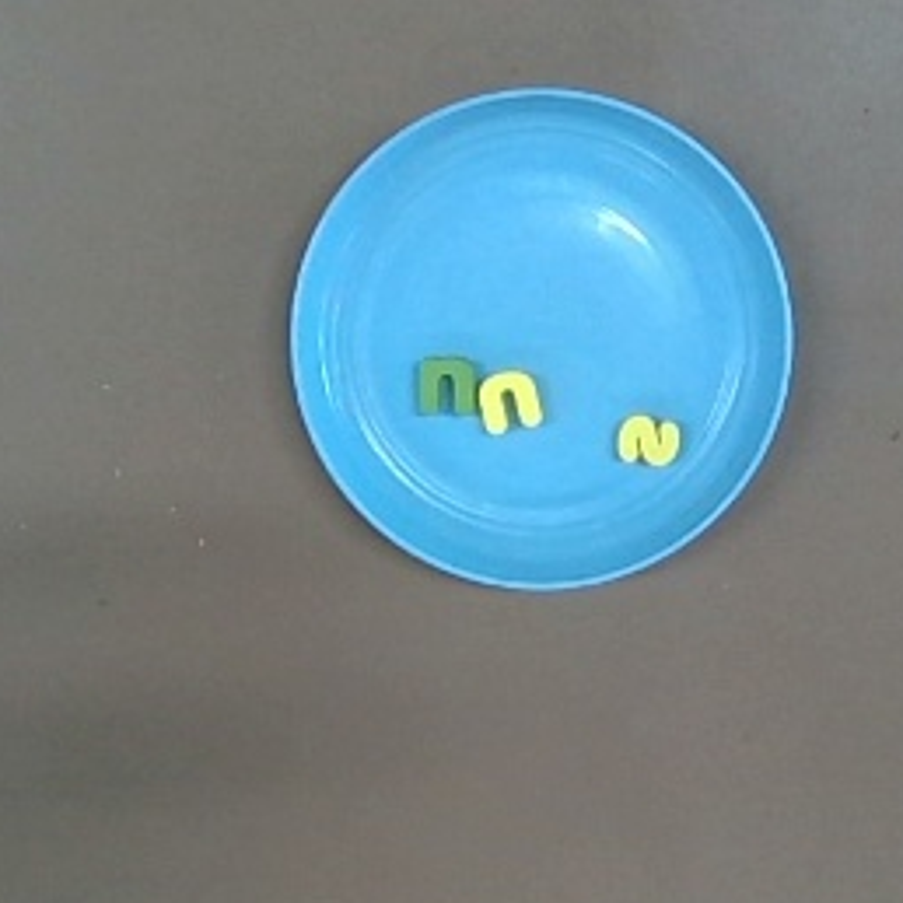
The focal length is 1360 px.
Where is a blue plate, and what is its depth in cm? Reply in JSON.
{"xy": [554, 236], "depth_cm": 54.8}
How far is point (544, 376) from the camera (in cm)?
55.7
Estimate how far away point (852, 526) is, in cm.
57.2
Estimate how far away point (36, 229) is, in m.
0.556
